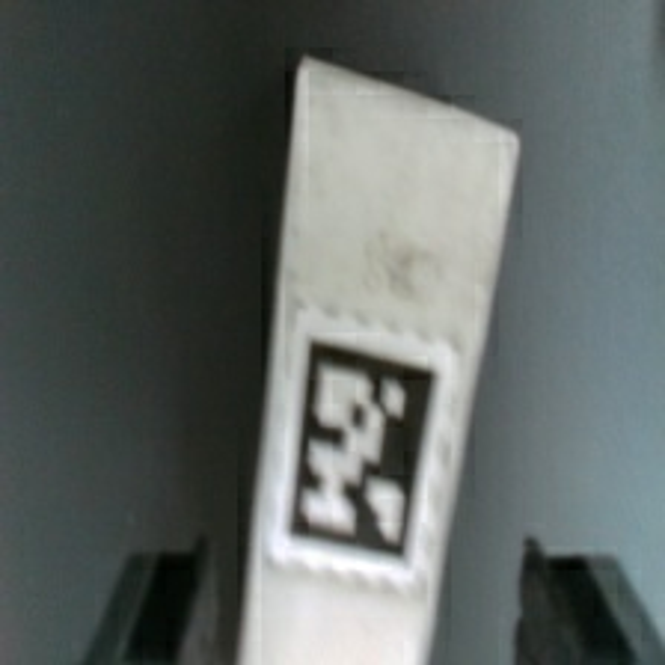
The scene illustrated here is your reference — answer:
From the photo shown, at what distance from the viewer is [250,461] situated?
0.354 ft

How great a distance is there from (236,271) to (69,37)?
0.040 meters

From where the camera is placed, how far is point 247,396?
105 millimetres

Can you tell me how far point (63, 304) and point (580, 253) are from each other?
111 millimetres

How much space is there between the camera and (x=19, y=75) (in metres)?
0.090

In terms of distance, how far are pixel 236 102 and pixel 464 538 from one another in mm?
77

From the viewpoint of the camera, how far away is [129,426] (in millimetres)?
105

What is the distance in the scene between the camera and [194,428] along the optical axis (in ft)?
0.347

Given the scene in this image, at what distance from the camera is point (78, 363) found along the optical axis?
4.00 inches

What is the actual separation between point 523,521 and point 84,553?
10.4 cm

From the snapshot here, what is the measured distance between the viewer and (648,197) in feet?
0.331

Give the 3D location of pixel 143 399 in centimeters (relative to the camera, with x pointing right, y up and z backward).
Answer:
(-4.3, -0.9, -10.4)

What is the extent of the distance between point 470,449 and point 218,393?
0.192 feet

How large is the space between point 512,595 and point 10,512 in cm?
12.0

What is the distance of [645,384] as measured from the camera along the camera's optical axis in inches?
4.32

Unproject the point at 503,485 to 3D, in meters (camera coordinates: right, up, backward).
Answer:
(0.039, -0.021, -0.112)

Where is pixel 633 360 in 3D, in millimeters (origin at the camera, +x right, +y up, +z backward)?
(68, -4, -108)

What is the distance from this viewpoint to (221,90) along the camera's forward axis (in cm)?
9.3
